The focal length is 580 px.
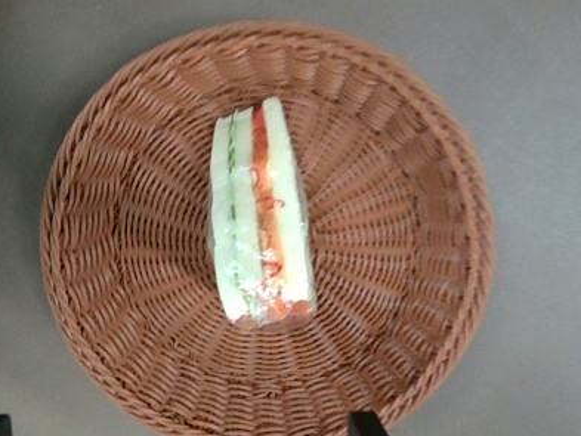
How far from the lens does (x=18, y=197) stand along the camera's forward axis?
414 mm

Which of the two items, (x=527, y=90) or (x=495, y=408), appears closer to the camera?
(x=527, y=90)

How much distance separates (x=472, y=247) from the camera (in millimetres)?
367

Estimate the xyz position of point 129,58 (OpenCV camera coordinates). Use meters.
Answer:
(-0.113, -0.112, 0.398)

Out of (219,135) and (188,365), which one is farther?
(188,365)

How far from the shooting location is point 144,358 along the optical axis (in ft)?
1.337

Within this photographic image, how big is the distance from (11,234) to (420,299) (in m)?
0.306

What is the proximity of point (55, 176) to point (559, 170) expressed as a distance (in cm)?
34.5

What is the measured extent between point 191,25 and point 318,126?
11.2cm

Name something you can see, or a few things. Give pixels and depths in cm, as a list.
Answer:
- sandwich (260, 215): 32.3 cm
- basket (398, 315): 42.2 cm

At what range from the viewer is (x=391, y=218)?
0.407 meters

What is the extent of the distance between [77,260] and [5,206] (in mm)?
84

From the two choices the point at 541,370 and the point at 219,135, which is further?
the point at 541,370

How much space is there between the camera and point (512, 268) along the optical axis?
430mm

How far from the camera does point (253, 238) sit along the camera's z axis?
0.314 meters

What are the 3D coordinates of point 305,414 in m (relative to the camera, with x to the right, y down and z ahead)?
(0.010, 0.142, 0.410)

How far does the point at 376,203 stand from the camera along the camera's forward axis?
1.328ft

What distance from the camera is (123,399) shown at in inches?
15.22
